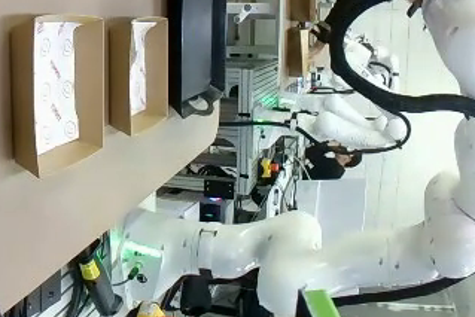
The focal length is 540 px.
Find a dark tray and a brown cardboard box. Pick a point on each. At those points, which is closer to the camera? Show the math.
Dark tray: at (209, 40), depth ≈ 102.5 cm
Brown cardboard box: at (90, 33), depth ≈ 57.4 cm
Compare the depths: 57.4 < 102.5
Closer to the camera: brown cardboard box
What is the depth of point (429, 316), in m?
4.466
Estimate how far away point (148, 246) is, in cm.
107.9
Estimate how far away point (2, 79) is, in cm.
46.4
